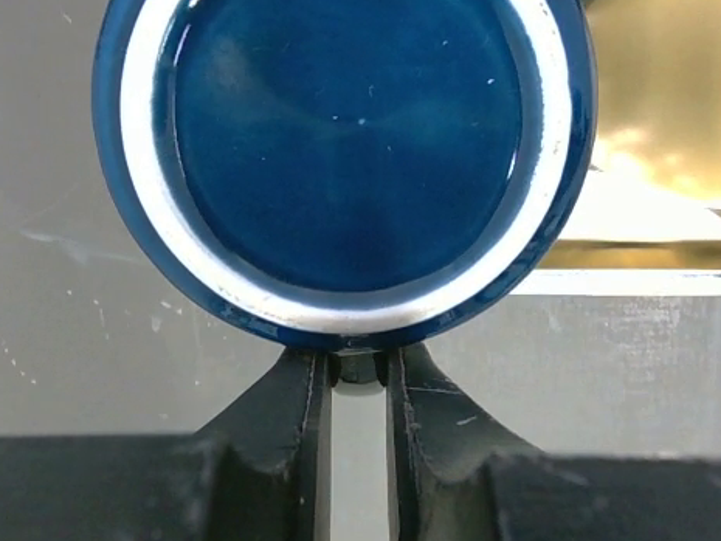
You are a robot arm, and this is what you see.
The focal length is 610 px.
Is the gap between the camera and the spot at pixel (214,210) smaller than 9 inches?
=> Yes
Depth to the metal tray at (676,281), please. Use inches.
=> 9.2
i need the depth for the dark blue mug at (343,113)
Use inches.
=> 3.6
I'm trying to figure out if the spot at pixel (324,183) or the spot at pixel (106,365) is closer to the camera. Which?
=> spot at pixel (324,183)
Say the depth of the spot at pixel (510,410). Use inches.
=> 10.3
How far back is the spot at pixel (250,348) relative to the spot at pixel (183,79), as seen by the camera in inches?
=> 6.8
